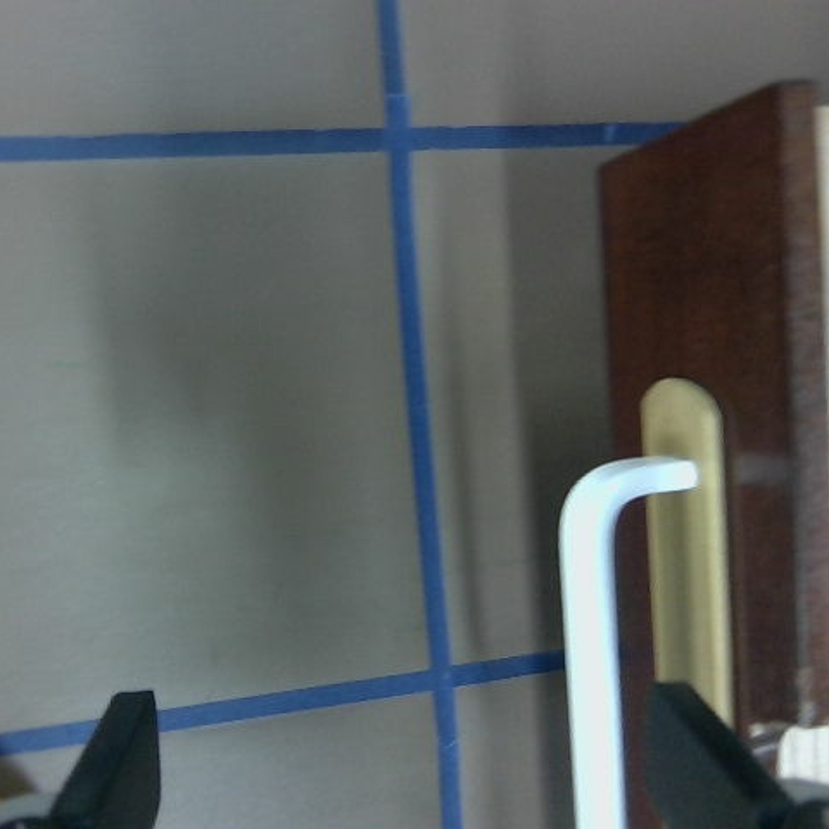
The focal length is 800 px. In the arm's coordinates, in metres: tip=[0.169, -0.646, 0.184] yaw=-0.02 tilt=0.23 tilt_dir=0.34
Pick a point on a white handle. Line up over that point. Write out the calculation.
White handle: at (613, 484)
Going straight down, the gripper lands at: (272, 538)
Error right in the image ≈ 0.069 m
Error up in the image ≈ 0.037 m
Image right, in the arm's axes = (cos(yaw), sin(yaw)) = (cos(-0.02), sin(-0.02)) = (1.000, -0.020)
Image up, in the arm's axes = (-sin(yaw), cos(yaw)) = (0.020, 1.000)
Move = error right × image right + error up × image up = 0.069 × (1.000, -0.020) + 0.037 × (0.020, 1.000) = (0.070, 0.036) m
New position = tip + move = (0.169, -0.646) + (0.070, 0.036) = (0.239, -0.610) m
Distance to move = √(0.070² + 0.036²) = 0.079 m
Lined up to begin with (within 0.02 m)? 0.079 ≥ 0.02, so no
